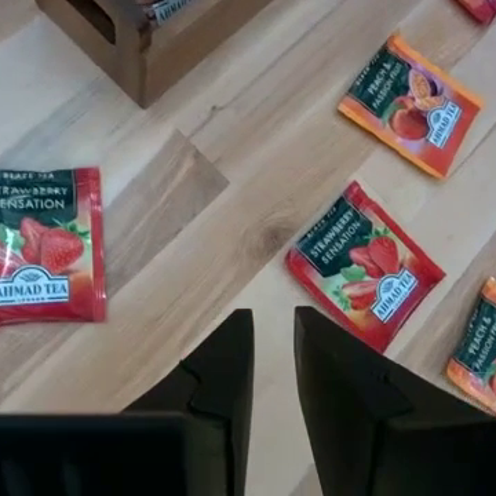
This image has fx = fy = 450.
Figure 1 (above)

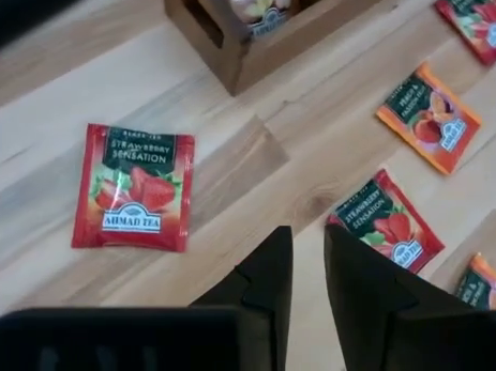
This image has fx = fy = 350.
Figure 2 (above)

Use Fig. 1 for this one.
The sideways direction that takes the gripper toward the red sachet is left.
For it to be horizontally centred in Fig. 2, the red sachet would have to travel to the right.
